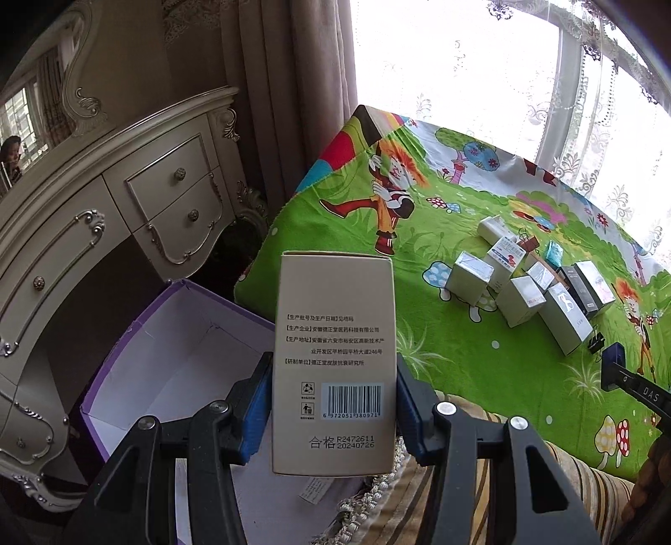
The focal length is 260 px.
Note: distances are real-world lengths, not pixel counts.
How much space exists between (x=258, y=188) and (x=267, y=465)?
2.193ft

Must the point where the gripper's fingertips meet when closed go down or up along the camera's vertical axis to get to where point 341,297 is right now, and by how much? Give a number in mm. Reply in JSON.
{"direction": "up", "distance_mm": 32}

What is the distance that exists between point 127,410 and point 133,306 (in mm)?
308

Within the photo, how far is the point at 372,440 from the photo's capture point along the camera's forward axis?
0.281ft

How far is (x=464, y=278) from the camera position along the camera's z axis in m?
0.255

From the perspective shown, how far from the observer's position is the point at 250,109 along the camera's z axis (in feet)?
1.622

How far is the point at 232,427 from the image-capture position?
70 millimetres

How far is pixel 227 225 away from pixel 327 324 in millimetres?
655

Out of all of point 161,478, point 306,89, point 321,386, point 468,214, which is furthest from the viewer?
point 306,89

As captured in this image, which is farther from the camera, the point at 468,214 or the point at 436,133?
the point at 436,133

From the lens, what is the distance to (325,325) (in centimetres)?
10.1

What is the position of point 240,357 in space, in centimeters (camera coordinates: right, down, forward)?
(-13.1, 9.8, 35.1)

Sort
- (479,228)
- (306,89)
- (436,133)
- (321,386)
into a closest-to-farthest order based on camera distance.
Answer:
(321,386) < (479,228) < (306,89) < (436,133)

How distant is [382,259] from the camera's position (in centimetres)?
11.2

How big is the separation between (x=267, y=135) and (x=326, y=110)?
6.48 inches

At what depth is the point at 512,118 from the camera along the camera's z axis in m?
0.444

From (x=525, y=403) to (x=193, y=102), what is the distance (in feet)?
2.355

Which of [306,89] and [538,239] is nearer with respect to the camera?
[538,239]

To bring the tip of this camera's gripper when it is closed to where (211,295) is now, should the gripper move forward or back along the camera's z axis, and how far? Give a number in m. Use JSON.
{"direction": "forward", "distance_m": 0.154}

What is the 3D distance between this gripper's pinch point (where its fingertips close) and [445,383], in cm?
14.4

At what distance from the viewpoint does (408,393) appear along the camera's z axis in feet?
0.279

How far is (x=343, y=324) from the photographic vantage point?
0.101m

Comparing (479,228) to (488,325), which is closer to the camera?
(488,325)

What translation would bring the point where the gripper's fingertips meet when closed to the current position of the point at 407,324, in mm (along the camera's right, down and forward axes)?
(79, 1, 125)

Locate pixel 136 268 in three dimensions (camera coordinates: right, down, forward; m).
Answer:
(-0.421, -0.045, 0.442)

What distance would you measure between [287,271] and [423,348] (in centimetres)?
18.2

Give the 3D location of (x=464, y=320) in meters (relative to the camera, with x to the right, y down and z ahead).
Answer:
(0.145, 0.034, 0.253)
